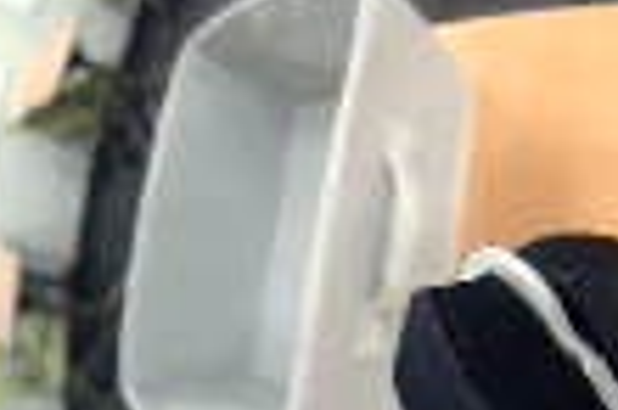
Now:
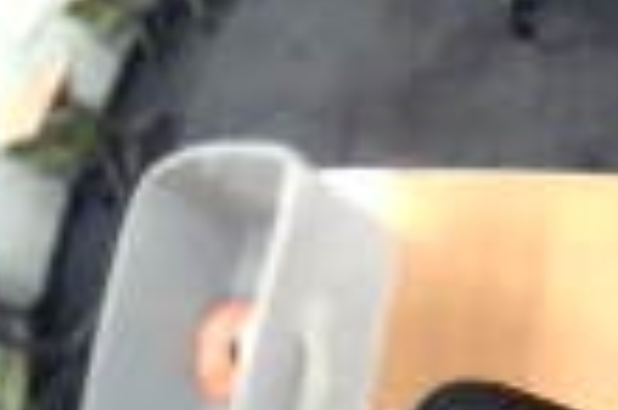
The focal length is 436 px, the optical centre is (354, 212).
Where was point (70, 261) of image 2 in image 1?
[99, 224]
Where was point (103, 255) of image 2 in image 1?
[132, 208]
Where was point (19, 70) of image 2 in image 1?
[28, 40]
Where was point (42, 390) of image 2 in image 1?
[83, 353]
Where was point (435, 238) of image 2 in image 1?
[507, 85]
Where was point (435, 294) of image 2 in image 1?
[514, 142]
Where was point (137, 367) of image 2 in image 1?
[186, 260]
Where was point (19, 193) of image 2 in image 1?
[42, 162]
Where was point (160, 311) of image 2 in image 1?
[208, 196]
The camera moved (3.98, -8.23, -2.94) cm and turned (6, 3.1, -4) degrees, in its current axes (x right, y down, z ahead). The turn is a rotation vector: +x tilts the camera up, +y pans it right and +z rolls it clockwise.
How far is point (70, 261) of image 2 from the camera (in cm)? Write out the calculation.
Match in image 1: (99, 224)
Lens distortion: too large to triangulate
Estimated depth ≈ 193.5 cm
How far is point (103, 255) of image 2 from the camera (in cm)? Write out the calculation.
Match in image 1: (132, 208)
Lens distortion: too large to triangulate
Estimated depth ≈ 178.6 cm
